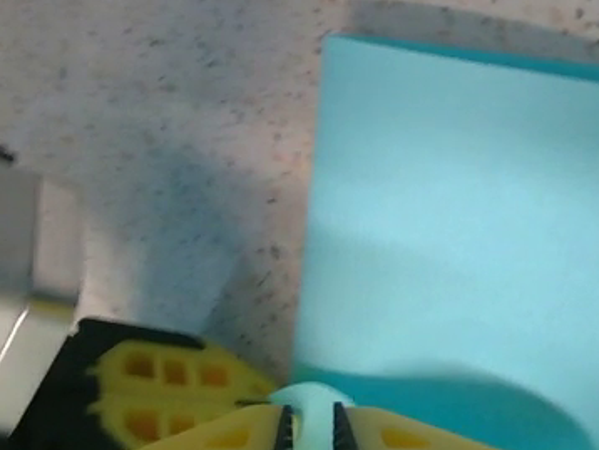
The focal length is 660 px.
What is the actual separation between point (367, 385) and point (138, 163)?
121mm

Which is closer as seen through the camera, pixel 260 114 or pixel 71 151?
pixel 260 114

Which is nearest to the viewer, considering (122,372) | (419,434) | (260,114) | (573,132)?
(419,434)

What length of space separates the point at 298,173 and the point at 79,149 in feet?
0.392

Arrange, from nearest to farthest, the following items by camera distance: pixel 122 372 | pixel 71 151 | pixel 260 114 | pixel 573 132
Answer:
pixel 573 132 < pixel 122 372 < pixel 260 114 < pixel 71 151

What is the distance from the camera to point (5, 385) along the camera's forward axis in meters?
0.129

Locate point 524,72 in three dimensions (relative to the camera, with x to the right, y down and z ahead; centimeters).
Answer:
(5.3, -3.6, 15.2)

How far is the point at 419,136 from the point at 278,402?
0.301 ft

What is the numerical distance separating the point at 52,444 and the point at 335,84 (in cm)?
12.0

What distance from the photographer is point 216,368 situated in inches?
7.99

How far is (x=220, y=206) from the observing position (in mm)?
223

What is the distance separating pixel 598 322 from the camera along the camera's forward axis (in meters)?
0.148

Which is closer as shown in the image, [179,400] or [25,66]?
[179,400]

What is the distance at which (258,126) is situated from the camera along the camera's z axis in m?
0.208

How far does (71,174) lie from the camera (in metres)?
0.281

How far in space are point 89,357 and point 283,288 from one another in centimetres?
6.1

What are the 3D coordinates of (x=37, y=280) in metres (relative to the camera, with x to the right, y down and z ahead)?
(-0.047, 0.010, 0.119)

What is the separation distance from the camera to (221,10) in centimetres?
21.3

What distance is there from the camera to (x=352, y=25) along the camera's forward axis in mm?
181

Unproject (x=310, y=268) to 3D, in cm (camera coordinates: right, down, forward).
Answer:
(0.3, 1.3, 20.0)

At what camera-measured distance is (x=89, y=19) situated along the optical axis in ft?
0.853

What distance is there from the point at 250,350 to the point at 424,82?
0.107 metres
